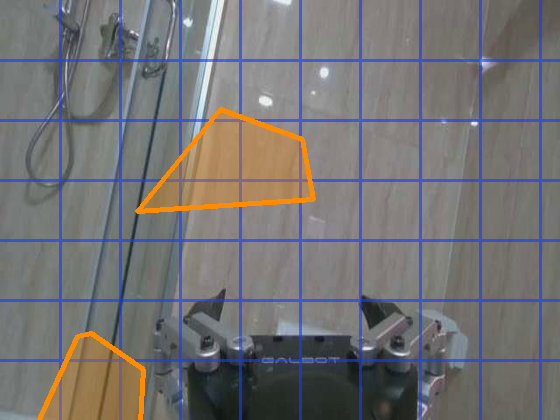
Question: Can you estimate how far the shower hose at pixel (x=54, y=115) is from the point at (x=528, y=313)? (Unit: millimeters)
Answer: 1602

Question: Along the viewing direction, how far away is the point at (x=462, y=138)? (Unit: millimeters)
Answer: 1139

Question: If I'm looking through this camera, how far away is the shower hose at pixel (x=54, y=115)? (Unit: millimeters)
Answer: 1008

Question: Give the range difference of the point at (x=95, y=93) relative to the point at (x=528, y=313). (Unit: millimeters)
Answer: 223

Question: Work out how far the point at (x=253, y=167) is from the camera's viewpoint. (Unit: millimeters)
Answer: 1068

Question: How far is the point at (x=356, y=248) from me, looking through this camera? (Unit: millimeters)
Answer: 1079

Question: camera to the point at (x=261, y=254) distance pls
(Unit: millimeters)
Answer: 1035

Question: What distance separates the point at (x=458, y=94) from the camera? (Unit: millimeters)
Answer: 1155

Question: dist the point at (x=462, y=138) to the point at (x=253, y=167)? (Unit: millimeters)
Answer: 844

